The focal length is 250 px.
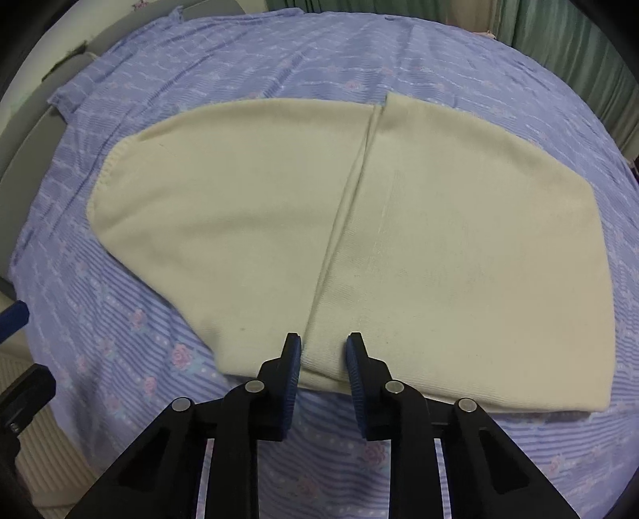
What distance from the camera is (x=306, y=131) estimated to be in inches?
8.22

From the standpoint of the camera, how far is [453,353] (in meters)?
0.121

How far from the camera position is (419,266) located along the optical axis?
0.140 m

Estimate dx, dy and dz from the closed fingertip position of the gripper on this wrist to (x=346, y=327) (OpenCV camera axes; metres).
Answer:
(0.011, -0.007, 0.002)

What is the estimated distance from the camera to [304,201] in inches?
7.34

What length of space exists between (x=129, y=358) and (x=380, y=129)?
319mm

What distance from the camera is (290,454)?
13.4 centimetres

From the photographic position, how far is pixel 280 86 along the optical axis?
27.1 centimetres

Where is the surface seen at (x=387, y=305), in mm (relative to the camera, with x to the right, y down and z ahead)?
(36, 18, 135)

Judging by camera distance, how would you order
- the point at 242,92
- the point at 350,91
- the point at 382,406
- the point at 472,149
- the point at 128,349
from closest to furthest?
the point at 382,406 → the point at 472,149 → the point at 128,349 → the point at 350,91 → the point at 242,92

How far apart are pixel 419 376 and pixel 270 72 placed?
43.7 cm

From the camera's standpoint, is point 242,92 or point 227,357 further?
point 242,92

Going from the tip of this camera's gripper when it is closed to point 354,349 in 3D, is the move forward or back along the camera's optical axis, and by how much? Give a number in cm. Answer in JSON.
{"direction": "back", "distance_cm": 2.7}

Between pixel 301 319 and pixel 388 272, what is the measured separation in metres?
0.060

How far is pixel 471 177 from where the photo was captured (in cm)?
15.6

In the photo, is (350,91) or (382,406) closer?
(382,406)

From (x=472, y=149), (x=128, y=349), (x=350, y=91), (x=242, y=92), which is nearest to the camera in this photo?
(x=472, y=149)

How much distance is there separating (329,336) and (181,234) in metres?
0.148

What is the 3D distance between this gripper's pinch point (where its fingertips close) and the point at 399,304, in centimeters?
4.6

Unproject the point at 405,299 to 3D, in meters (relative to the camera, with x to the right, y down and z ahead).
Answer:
(0.046, 0.014, 0.135)

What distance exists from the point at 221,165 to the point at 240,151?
0.074 ft

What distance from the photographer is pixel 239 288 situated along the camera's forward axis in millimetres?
161

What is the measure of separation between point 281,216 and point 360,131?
0.377 ft

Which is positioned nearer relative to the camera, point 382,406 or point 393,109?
point 382,406

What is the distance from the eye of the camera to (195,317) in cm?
15.1

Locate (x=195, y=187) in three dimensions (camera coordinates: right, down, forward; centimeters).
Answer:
(-12.0, -8.0, 19.6)

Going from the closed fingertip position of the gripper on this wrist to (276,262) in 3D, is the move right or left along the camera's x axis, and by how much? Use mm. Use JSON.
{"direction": "left", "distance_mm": 34}
